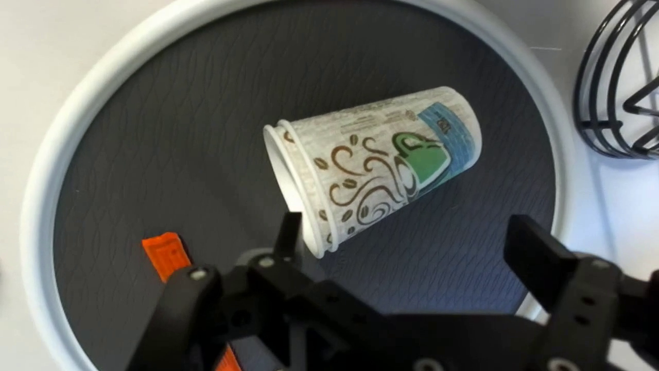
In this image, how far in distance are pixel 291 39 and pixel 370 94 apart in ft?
0.219

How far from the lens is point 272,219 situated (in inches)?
11.52

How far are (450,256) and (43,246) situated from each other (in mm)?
319

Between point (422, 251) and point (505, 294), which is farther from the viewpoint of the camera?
point (505, 294)

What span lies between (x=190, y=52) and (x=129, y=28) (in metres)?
0.043

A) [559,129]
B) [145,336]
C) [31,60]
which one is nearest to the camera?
[145,336]

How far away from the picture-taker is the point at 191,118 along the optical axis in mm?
252

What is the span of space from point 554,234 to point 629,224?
0.130 m

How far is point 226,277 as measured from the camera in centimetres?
11.5

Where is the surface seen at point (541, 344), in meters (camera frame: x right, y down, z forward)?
(0.041, 0.031, 0.075)

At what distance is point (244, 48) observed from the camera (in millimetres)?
243

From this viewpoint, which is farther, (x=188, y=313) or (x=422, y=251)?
(x=422, y=251)

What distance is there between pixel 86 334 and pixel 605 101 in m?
0.467

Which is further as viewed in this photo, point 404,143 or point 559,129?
point 559,129

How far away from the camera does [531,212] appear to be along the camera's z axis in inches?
13.78

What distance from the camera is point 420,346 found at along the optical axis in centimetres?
7.4

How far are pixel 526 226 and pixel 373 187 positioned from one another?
79 mm

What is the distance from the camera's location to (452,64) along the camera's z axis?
0.277 m

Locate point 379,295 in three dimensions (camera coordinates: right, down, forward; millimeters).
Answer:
(43, 99, 346)

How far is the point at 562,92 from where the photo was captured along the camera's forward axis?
0.333 m

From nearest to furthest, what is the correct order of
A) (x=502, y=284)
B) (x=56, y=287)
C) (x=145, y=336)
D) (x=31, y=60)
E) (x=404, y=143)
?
(x=145, y=336)
(x=404, y=143)
(x=31, y=60)
(x=56, y=287)
(x=502, y=284)

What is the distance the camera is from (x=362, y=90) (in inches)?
10.65

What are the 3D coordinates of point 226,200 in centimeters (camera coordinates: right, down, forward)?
(-7.8, 0.9, 27.8)
